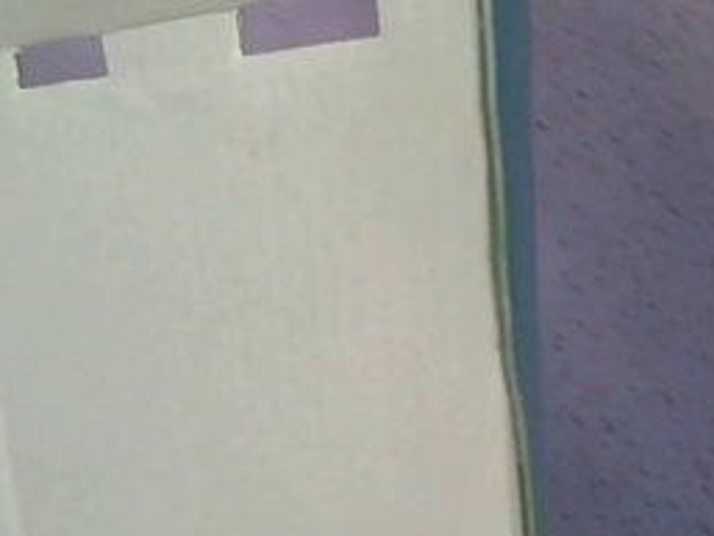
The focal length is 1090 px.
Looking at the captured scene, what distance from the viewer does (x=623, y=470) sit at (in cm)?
33.1

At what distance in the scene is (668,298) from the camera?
37.2 cm

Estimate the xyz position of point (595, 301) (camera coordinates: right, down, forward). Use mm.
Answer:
(82, 11, 368)

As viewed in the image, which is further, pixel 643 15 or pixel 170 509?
pixel 643 15

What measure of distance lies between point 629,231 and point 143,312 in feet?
0.90

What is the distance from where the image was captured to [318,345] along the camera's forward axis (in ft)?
0.43

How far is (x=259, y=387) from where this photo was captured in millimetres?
136

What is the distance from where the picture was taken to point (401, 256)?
126 mm

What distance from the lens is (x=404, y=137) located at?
4.87 inches

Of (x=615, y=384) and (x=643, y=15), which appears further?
(x=643, y=15)

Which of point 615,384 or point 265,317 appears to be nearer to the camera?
point 265,317

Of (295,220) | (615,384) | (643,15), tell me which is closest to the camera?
(295,220)

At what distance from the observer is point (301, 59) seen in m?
0.13

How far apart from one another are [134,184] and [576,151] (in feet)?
0.95

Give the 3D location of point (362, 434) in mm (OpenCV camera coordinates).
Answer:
(1, 20, 130)

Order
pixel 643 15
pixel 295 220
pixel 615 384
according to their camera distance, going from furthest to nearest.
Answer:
pixel 643 15 → pixel 615 384 → pixel 295 220

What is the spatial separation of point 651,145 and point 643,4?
8.0cm

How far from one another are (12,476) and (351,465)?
0.06m

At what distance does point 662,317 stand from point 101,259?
261mm

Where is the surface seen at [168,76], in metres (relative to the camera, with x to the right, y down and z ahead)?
(-0.022, -0.022, 0.137)

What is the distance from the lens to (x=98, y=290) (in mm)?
146

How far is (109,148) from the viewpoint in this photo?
0.14 metres
